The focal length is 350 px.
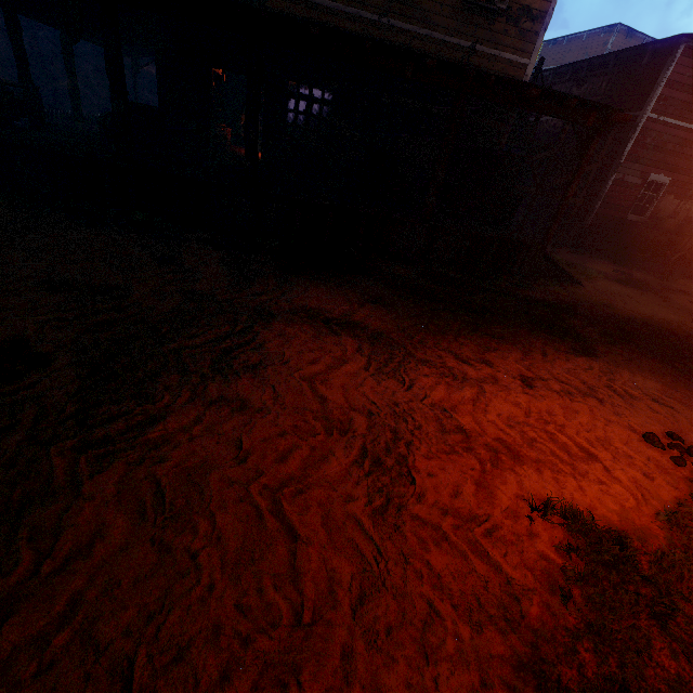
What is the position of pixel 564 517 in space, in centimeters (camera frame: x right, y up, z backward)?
(172, -135, -273)

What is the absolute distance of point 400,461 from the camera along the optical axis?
2.93 m

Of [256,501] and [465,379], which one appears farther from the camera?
[465,379]

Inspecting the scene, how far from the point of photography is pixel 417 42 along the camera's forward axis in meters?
9.29

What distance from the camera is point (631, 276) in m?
12.4

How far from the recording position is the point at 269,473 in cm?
256

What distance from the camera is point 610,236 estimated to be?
48.6ft

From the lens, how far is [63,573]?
6.02ft

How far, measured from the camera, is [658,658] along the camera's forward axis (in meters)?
2.03

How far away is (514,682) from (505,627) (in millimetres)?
245

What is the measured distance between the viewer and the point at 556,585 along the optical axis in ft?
7.50

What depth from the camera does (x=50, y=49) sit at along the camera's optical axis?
17.1 meters

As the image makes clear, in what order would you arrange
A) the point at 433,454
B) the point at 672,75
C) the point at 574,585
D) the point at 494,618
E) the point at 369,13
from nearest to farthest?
the point at 494,618 → the point at 574,585 → the point at 433,454 → the point at 369,13 → the point at 672,75

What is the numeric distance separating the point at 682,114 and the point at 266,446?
60.6 ft

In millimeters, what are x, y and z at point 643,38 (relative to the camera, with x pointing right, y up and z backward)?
(23362, 24213, -27234)

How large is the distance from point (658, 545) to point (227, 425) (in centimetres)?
357

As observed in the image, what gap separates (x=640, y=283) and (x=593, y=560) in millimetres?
12965

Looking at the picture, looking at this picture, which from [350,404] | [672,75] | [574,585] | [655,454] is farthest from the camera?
[672,75]

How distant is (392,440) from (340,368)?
1084 millimetres

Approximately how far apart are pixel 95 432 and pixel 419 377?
3132 millimetres

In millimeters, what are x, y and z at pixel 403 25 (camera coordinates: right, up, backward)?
(1488, 8404, -9070)

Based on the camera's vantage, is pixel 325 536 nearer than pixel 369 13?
Yes

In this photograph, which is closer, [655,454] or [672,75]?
[655,454]
